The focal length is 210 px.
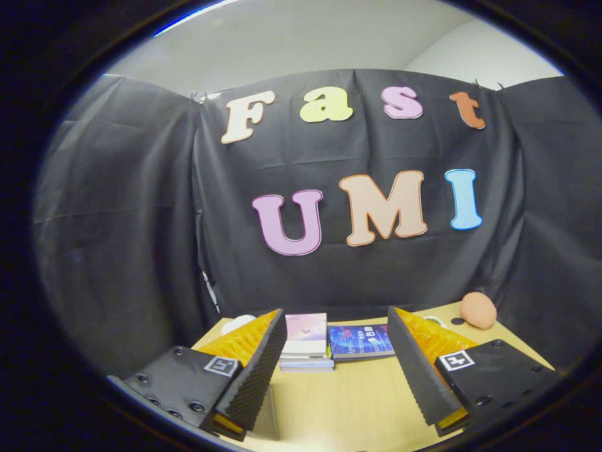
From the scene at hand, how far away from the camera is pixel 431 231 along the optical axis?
0.727 metres

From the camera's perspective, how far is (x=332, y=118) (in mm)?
763

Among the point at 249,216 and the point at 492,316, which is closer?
the point at 492,316

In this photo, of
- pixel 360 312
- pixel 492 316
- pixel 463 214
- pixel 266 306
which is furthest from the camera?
pixel 266 306

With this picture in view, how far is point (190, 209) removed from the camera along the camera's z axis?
91.6 centimetres

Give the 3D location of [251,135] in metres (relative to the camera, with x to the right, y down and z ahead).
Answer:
(-0.254, -0.488, 0.873)

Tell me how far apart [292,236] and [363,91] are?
0.828 metres

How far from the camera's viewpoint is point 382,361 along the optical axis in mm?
432

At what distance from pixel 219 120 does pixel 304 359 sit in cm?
123.2

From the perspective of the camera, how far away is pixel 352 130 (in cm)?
75.6

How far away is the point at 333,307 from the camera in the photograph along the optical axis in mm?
879

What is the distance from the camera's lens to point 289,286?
91.3 centimetres

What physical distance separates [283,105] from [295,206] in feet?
1.858

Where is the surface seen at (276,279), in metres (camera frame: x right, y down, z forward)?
(-0.121, 0.281, 0.922)

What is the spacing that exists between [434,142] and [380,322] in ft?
2.882

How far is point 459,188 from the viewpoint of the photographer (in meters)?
0.665

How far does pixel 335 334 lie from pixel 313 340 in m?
0.086

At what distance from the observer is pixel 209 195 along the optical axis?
3.033 ft

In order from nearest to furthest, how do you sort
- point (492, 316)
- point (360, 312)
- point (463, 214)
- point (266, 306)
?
point (492, 316) → point (463, 214) → point (360, 312) → point (266, 306)

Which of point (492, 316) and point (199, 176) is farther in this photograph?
point (199, 176)

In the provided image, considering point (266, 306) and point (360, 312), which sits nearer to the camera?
point (360, 312)

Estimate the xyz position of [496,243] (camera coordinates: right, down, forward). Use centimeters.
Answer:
(87.0, 8.0, 61.0)

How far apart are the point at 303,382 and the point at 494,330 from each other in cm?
63.2
